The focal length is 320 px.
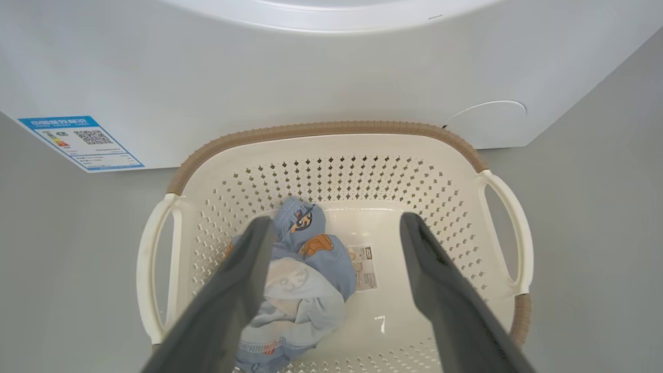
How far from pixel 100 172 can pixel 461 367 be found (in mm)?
425

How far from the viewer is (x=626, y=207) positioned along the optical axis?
0.416 m

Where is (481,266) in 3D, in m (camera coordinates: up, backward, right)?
(-0.073, -0.286, 0.136)

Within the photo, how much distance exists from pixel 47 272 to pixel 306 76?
0.349 m

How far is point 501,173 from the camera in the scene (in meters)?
0.423

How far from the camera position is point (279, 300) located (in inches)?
11.46

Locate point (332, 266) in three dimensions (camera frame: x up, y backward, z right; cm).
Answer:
(-8.0, -32.2, 0.2)

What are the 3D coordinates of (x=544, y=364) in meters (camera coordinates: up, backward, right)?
(-0.191, -0.332, 0.227)

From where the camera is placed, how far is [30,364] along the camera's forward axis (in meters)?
0.315

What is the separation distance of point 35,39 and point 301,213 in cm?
25.8

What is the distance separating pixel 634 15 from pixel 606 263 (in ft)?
0.995

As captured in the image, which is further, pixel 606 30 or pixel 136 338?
pixel 136 338

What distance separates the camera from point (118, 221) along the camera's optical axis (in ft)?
1.234

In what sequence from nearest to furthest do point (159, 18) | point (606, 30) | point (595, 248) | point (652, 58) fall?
point (159, 18) → point (606, 30) → point (595, 248) → point (652, 58)

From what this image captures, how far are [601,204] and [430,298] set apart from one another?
48.1cm

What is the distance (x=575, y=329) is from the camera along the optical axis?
13.72 inches

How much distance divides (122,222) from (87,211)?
0.148 ft

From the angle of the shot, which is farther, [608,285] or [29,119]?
[608,285]

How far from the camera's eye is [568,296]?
1.191 ft

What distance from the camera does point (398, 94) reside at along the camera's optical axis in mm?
290

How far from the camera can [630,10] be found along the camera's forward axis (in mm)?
214

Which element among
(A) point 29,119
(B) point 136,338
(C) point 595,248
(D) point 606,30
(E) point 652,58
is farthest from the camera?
(E) point 652,58

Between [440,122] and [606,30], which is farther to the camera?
[440,122]
